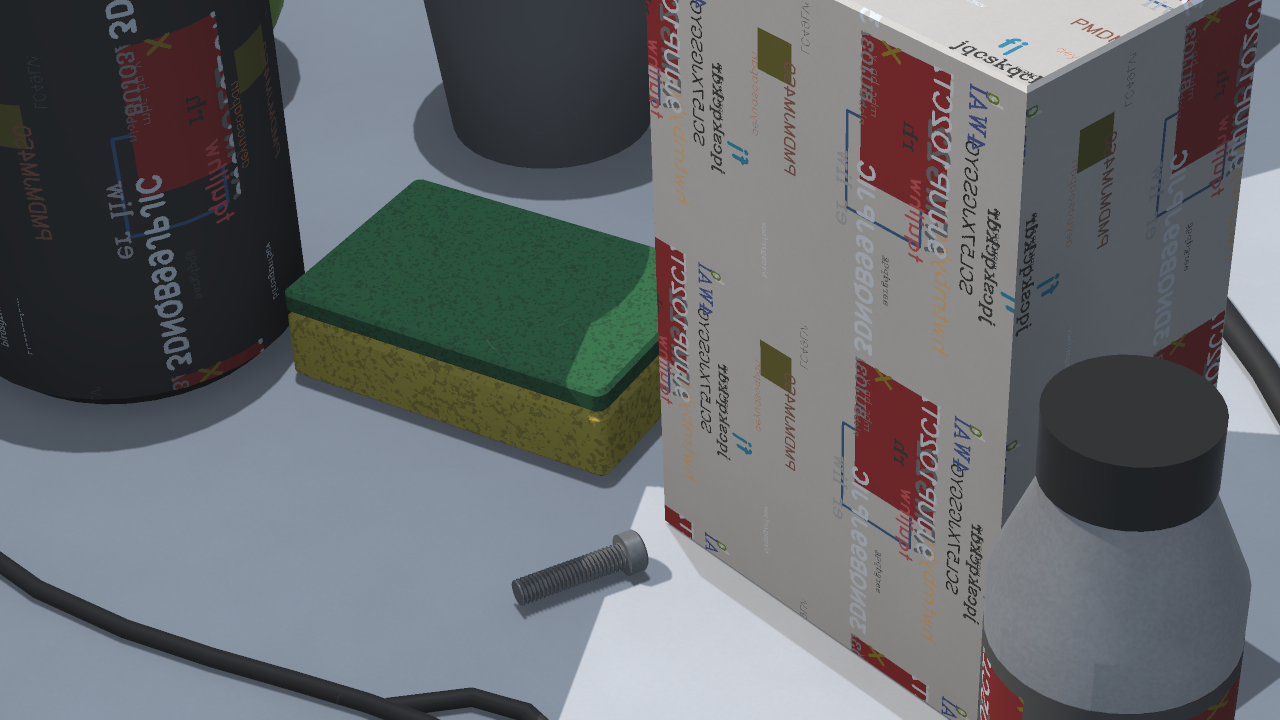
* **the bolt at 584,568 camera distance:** 0.56 m
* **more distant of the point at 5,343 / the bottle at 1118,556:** the point at 5,343
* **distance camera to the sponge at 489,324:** 0.60 m
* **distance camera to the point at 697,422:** 0.56 m
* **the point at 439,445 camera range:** 0.61 m
